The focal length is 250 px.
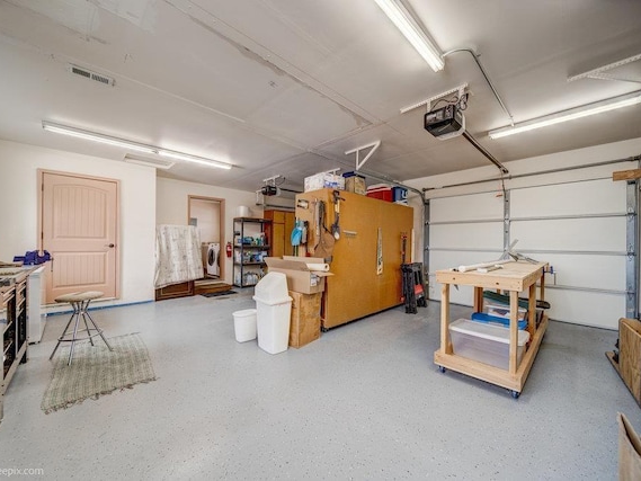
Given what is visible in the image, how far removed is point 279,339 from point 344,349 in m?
0.80

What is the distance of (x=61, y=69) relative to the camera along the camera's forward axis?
222 cm

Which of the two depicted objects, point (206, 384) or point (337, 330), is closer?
point (206, 384)

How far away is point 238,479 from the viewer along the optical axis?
1356 mm

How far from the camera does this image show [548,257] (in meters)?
4.70

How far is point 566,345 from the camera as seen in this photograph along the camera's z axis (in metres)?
3.45

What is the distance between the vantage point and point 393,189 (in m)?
5.45

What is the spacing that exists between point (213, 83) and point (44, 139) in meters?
3.44

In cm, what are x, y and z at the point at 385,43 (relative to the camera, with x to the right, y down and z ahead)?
(51, -158, 204)

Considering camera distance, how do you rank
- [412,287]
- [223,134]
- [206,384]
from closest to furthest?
[206,384]
[223,134]
[412,287]

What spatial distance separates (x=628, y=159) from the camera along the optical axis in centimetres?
403

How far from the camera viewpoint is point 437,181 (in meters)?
5.91

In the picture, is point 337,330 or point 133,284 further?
point 133,284

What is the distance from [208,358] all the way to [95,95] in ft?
10.3

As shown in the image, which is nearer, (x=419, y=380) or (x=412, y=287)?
(x=419, y=380)

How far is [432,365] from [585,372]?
150 cm

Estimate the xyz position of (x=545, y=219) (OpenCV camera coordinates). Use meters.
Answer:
(4.02, -0.38, 4.71)

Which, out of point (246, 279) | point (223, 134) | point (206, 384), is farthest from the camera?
point (246, 279)

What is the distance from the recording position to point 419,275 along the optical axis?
5301mm

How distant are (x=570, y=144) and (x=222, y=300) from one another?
6.99 meters

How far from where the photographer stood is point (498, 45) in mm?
2111

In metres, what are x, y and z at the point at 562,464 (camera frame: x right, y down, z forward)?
(1.42, 1.32, 1.55)

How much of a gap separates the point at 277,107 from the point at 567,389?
4031 millimetres
